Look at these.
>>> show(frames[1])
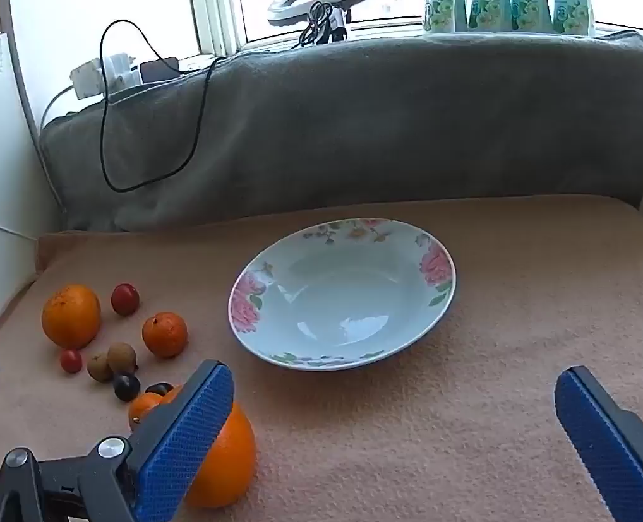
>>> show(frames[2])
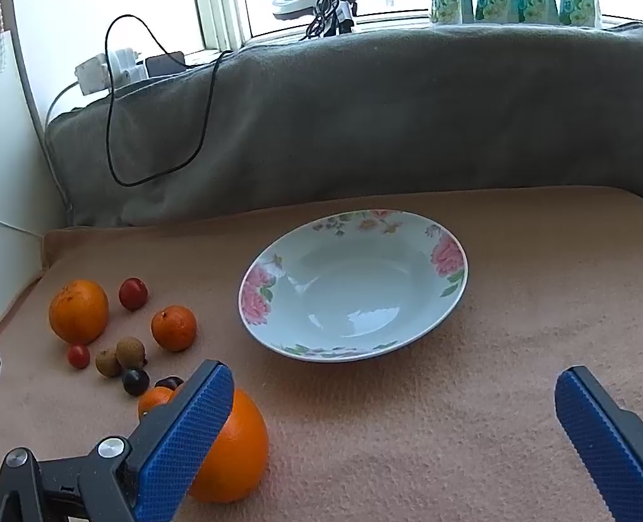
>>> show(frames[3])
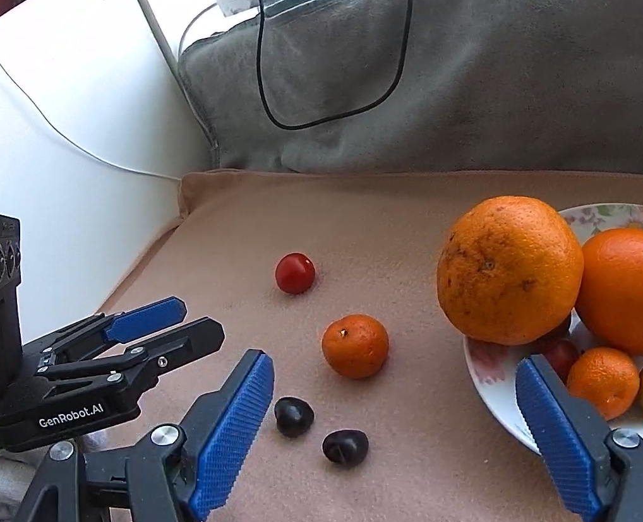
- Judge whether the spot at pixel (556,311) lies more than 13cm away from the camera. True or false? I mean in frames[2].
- true
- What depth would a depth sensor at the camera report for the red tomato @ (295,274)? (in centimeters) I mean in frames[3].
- 30.7cm.
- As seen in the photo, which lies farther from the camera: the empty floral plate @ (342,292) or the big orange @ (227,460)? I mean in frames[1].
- I think the empty floral plate.
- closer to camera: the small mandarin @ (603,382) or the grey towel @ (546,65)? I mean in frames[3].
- The small mandarin, it seems.
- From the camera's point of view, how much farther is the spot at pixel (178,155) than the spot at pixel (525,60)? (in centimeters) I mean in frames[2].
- About 13.7cm.
